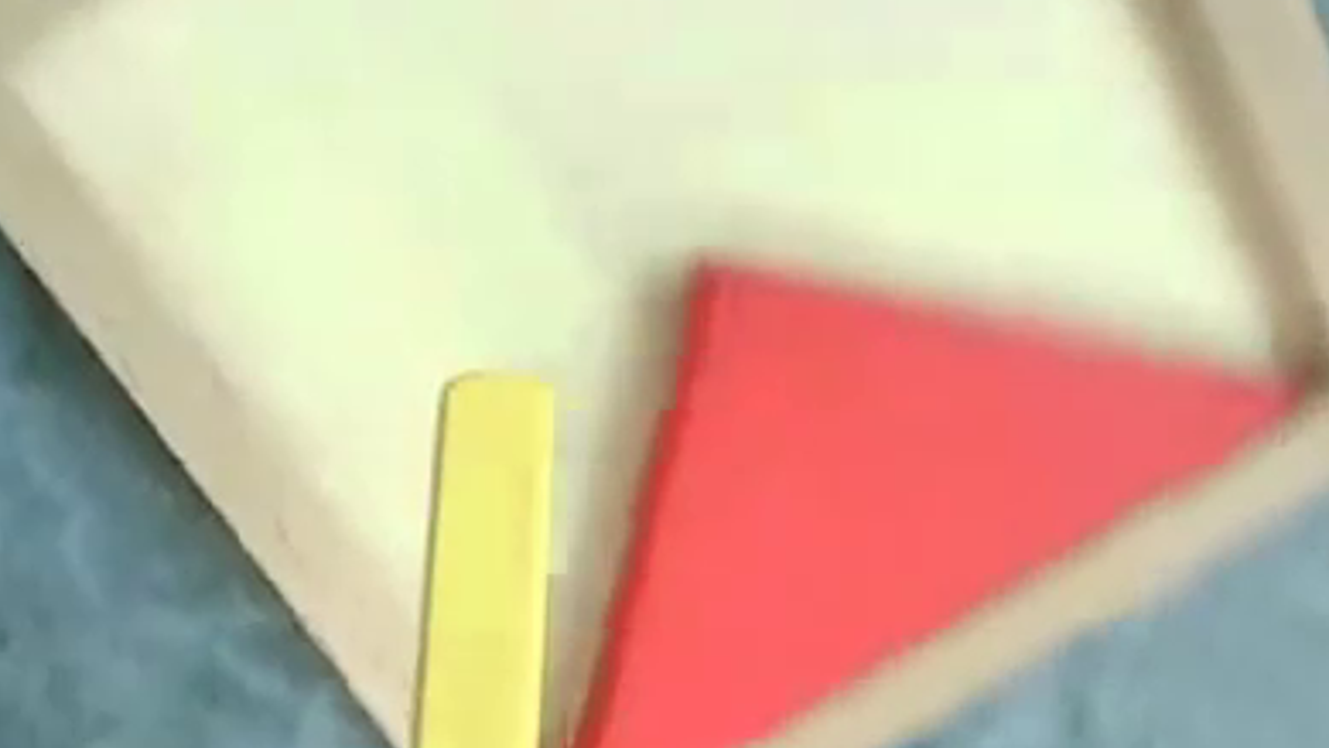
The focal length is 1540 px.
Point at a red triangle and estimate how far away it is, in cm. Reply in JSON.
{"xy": [886, 493], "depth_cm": 17.0}
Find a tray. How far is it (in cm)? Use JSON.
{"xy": [203, 404], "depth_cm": 16.4}
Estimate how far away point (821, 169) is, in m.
0.166
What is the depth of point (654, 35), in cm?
16.0
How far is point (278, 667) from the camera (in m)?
0.179
